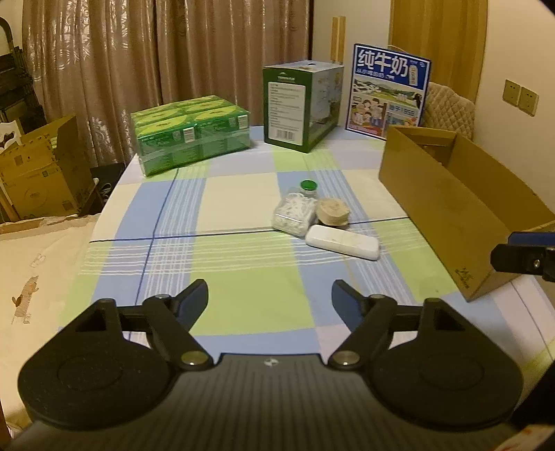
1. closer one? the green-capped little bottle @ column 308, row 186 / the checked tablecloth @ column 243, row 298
the checked tablecloth
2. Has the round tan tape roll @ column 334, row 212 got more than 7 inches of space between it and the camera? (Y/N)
Y
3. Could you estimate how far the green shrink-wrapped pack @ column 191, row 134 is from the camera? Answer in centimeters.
52.3 centimeters
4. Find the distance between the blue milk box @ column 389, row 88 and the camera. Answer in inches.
24.1 inches
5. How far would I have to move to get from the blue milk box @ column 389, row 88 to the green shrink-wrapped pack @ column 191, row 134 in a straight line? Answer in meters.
0.547 meters
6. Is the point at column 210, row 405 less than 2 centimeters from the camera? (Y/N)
N
